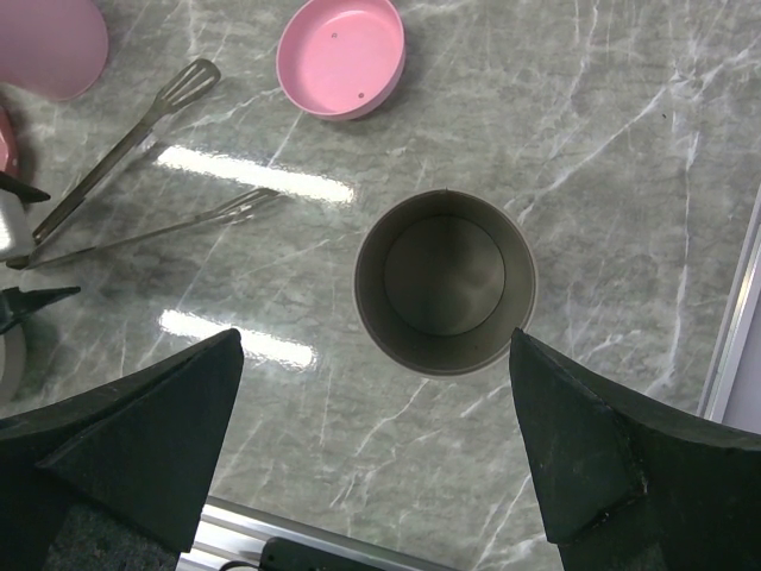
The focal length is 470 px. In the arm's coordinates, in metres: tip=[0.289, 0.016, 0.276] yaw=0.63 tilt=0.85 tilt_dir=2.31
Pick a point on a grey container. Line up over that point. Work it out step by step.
Grey container: at (445, 273)
Spot straight below the gripper: (423, 295)
Offset right in the image: about 0.019 m
Offset up in the image: about 0.019 m
Image right, in the arm's axes = (cos(yaw), sin(yaw)) = (cos(0.63), sin(0.63)) = (0.808, 0.589)
Image up, in the arm's axes = (-sin(yaw), cos(yaw)) = (-0.589, 0.808)
Move = offset right * image right + offset up * image up = 0.019 * (0.808, 0.589) + 0.019 * (-0.589, 0.808) = (0.004, 0.027) m
Goal = tip + move = (0.289, 0.016) + (0.004, 0.027) = (0.293, 0.043) m
Distance to move = sqrt(0.004^2 + 0.027^2) = 0.027 m
Lined up already (within 0.02 m)? 0.027 >= 0.02, so no
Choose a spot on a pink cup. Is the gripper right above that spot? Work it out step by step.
Pink cup: at (54, 41)
Spot straight below the gripper: (423, 295)
Offset right in the image: about -0.306 m
Offset up in the image: about 0.213 m
Image right, in the arm's axes = (cos(yaw), sin(yaw)) = (cos(0.63), sin(0.63)) = (0.808, 0.589)
Image up, in the arm's axes = (-sin(yaw), cos(yaw)) = (-0.589, 0.808)
Move = offset right * image right + offset up * image up = -0.306 * (0.808, 0.589) + 0.213 * (-0.589, 0.808) = (-0.373, -0.008) m
Goal = tip + move = (0.289, 0.016) + (-0.373, -0.008) = (-0.084, 0.008) m
Distance to move = sqrt((-0.373)^2 + (-0.008)^2) = 0.373 m
Lined up (within 0.02 m)? 0.373 >= 0.02, so no
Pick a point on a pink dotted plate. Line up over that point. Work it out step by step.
Pink dotted plate: at (341, 46)
Spot straight below the gripper: (423, 295)
Offset right in the image: about -0.071 m
Offset up in the image: about 0.216 m
Image right, in the arm's axes = (cos(yaw), sin(yaw)) = (cos(0.63), sin(0.63)) = (0.808, 0.589)
Image up, in the arm's axes = (-sin(yaw), cos(yaw)) = (-0.589, 0.808)
Move = offset right * image right + offset up * image up = -0.071 * (0.808, 0.589) + 0.216 * (-0.589, 0.808) = (-0.185, 0.133) m
Goal = tip + move = (0.289, 0.016) + (-0.185, 0.133) = (0.104, 0.149) m
Distance to move = sqrt((-0.185)^2 + 0.133^2) = 0.228 m
Lined up already (within 0.02 m)? 0.228 >= 0.02, so no
